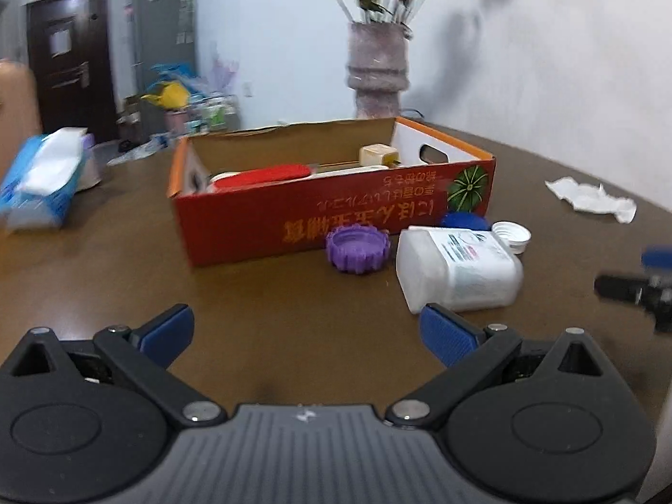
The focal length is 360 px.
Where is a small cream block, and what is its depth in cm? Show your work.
Pixel: (376, 154)
Edges: (358, 154), (399, 156)
Size in the image = √((399 - 358)² + (156 - 154)²) = 41 px
Physical size ≈ 5.9 cm
Distance from the camera = focal length · physical size / size in the image = 360 · 5.9 / 41 = 51.8 cm
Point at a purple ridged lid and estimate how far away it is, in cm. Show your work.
Pixel: (357, 247)
Edges: (325, 249), (390, 249)
Size in the image = 390 - 325 = 65 px
Physical size ≈ 5.4 cm
Distance from the camera = focal length · physical size / size in the image = 360 · 5.4 / 65 = 29.9 cm
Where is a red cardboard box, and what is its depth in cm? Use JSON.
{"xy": [337, 205], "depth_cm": 31.2}
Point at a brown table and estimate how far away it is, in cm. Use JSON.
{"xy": [117, 282], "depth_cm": 28.4}
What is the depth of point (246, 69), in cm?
190.4
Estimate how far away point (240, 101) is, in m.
2.081
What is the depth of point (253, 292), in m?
0.275
